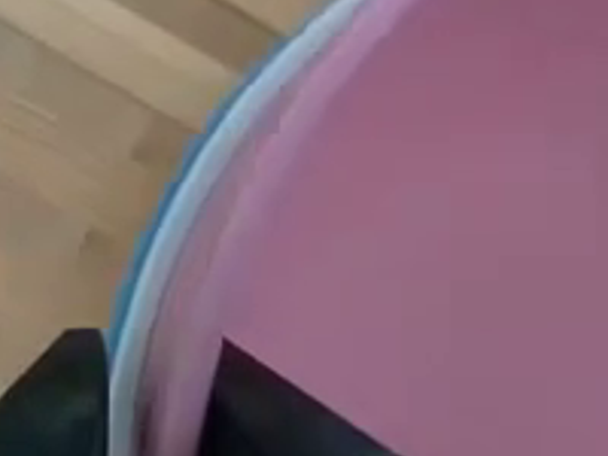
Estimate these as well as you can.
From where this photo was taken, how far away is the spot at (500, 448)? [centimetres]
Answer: approximately 15.4 cm
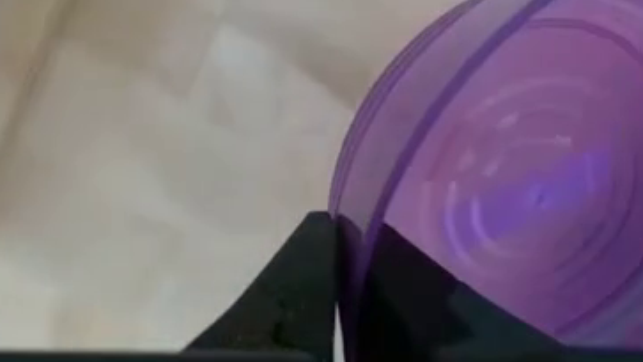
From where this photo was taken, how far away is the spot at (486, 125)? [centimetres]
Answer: approximately 12.9 cm
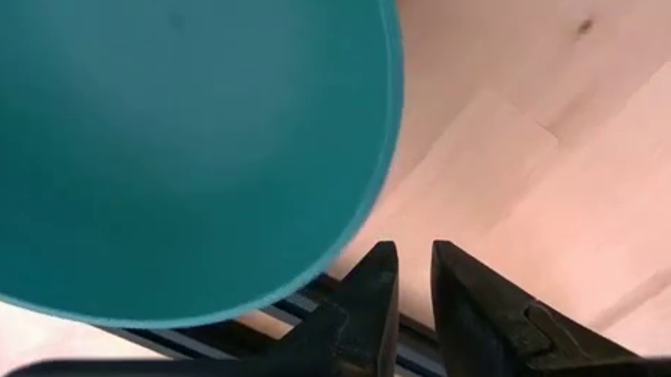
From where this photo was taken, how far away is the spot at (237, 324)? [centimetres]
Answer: approximately 23.5 cm
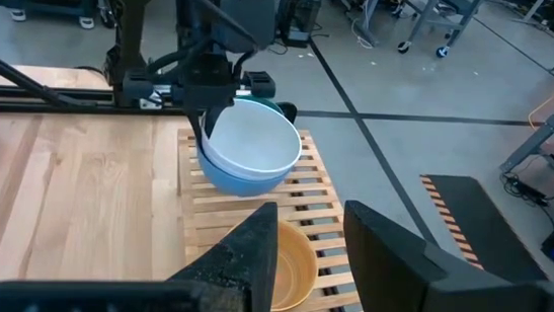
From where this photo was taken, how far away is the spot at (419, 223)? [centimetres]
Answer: approximately 190.9 cm
